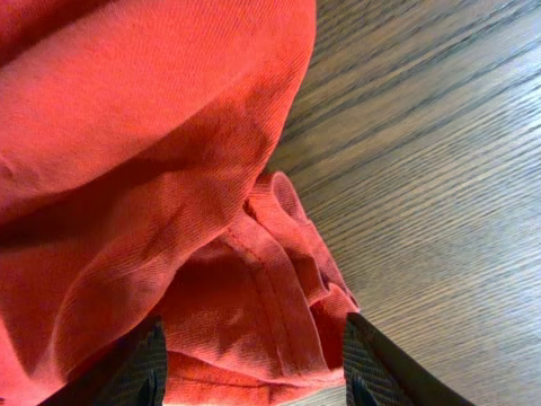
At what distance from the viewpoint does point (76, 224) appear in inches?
4.39

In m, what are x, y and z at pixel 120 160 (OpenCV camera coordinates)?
(-0.045, -0.013, 0.107)

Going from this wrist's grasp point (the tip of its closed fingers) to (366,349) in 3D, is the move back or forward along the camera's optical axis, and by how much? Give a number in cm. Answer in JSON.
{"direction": "back", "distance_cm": 2.0}

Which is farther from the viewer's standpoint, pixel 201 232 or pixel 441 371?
pixel 441 371

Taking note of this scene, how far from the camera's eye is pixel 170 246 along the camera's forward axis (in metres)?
0.101

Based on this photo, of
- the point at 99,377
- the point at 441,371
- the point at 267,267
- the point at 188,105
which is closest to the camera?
the point at 99,377

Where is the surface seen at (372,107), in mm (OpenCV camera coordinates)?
(32, -30, 116)

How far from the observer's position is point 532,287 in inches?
5.69

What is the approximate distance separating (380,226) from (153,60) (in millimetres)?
93

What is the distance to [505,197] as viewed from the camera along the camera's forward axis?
0.129 meters

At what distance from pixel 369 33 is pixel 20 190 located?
11.4cm

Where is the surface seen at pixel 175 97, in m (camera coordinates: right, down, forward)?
(-0.025, -0.028, 0.095)

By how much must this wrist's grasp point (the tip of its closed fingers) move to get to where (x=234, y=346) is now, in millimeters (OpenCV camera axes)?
(-6, 10, 15)

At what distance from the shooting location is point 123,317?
0.314 ft

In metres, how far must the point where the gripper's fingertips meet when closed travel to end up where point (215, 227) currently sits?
0.030

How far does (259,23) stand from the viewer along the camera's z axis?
0.289ft

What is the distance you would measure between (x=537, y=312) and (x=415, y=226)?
0.068 metres

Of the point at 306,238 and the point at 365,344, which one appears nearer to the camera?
the point at 365,344

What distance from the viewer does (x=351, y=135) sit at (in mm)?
120

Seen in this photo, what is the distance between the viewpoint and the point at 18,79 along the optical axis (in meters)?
0.091

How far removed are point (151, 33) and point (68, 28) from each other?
2.1cm

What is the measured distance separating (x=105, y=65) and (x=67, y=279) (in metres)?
0.059

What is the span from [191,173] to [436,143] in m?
0.079

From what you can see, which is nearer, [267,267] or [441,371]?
[267,267]

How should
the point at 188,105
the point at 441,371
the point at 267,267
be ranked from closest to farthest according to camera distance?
the point at 188,105, the point at 267,267, the point at 441,371

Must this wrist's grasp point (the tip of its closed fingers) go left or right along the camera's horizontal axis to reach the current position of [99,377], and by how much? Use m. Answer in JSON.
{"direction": "left", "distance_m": 0.025}

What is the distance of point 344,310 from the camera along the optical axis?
126 mm
